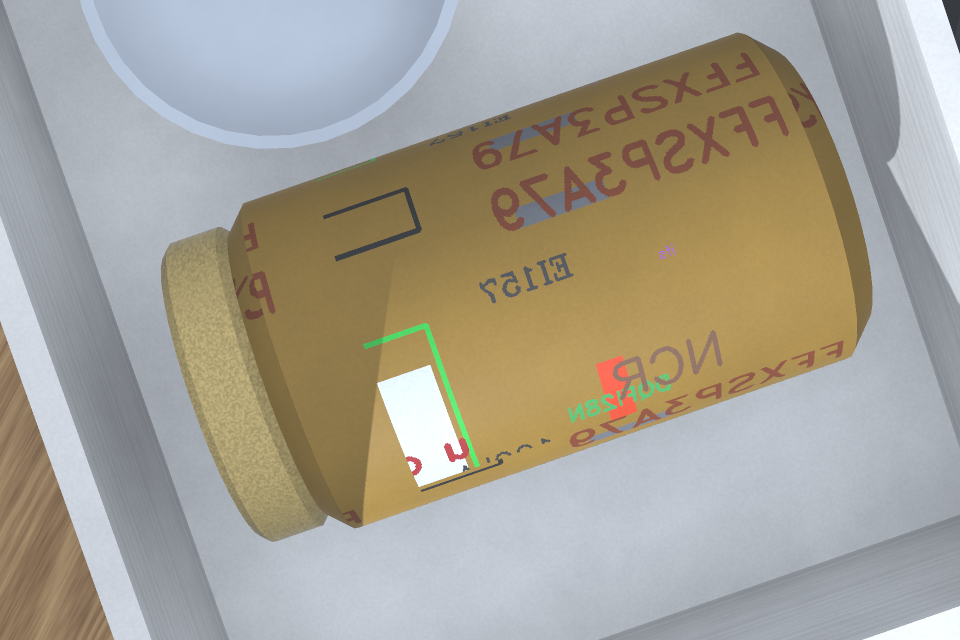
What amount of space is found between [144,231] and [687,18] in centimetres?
14.2

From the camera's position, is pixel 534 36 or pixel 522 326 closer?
pixel 522 326

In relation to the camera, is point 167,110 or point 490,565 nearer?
point 167,110

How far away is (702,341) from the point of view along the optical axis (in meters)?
0.34

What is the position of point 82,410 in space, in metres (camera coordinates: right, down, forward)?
(-0.083, 0.019, 0.344)

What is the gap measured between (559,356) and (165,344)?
118 millimetres

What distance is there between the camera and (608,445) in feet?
1.34

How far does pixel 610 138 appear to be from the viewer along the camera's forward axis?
0.34m

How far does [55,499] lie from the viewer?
1.345 ft

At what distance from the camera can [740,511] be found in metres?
0.41

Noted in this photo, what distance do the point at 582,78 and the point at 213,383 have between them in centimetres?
12.8

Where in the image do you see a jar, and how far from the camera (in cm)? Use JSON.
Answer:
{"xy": [520, 289], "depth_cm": 33.1}

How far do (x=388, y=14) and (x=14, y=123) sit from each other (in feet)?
0.30

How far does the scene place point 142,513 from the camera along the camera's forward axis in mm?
365

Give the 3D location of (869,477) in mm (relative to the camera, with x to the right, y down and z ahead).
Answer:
(96, 39, 409)

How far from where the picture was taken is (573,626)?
41.0 centimetres

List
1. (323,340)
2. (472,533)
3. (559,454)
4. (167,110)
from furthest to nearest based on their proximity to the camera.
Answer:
1. (472,533)
2. (167,110)
3. (559,454)
4. (323,340)

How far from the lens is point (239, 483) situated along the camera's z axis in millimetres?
339
